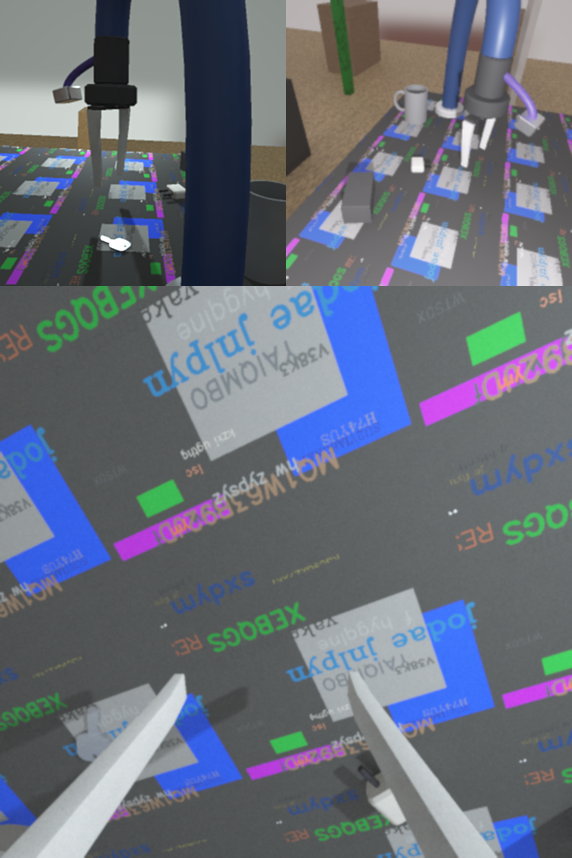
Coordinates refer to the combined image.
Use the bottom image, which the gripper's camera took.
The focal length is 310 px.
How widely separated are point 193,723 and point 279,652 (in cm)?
7.6

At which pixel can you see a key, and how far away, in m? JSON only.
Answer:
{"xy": [92, 737], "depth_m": 0.201}

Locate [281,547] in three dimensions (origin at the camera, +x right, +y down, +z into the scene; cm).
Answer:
(-0.2, -1.2, 16.0)

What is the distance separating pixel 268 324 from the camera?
0.132 meters

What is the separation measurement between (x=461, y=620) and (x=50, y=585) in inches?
8.90

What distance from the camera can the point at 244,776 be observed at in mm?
207

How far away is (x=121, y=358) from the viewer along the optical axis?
0.138 meters

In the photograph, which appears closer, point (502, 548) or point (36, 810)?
point (502, 548)

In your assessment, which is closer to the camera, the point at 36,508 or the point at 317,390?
the point at 317,390

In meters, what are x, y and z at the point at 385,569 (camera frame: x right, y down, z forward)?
(0.051, -0.001, 0.160)

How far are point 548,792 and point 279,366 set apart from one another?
29.1 centimetres

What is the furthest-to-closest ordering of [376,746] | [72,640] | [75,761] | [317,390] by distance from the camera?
[75,761] → [72,640] → [317,390] → [376,746]

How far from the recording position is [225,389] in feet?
0.458

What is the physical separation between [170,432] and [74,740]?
20.6 cm

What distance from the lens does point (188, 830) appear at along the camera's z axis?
0.225 m

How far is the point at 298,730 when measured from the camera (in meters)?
0.193

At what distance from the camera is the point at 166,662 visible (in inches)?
7.25

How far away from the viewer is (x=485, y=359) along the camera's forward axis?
13.1 cm
